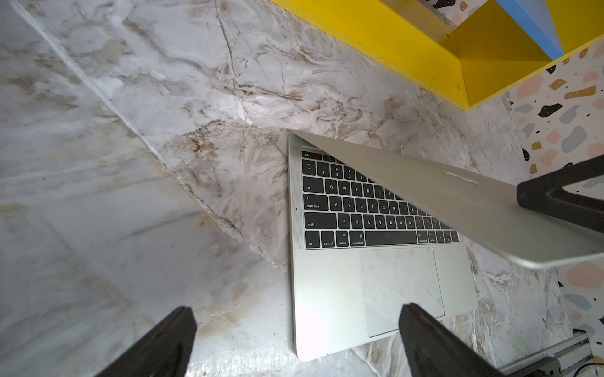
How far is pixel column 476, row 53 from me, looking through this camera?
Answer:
About 43.0 centimeters.
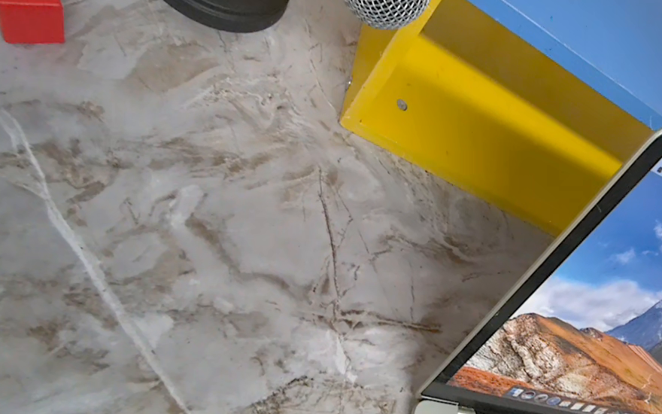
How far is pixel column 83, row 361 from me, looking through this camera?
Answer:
About 26.2 centimeters.
